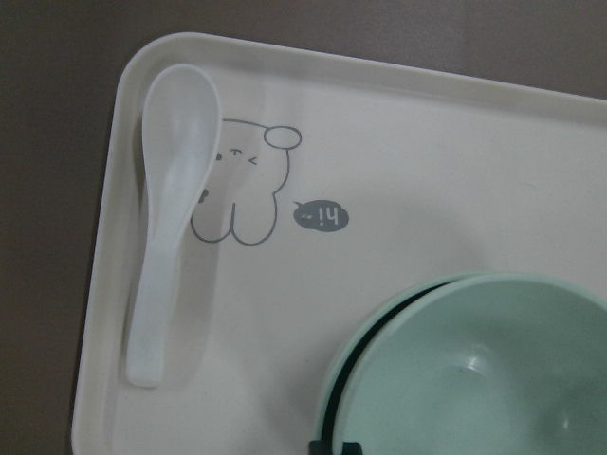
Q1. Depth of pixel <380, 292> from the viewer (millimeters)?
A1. 227 mm

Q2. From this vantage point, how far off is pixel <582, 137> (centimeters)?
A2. 25 cm

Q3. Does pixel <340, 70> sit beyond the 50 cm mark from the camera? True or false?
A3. false

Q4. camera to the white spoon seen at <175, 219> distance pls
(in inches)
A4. 8 in

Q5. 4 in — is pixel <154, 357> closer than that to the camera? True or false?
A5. false

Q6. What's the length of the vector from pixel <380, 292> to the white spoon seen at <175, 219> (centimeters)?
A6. 11 cm

